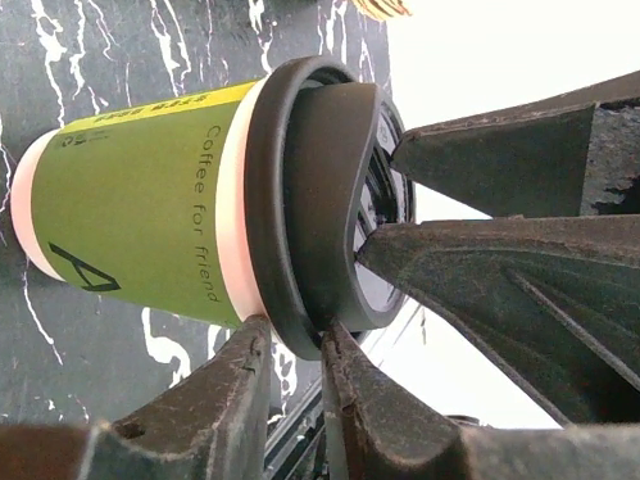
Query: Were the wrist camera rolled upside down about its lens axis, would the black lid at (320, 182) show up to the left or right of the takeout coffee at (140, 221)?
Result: Left.
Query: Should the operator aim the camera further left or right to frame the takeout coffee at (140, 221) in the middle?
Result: Left.
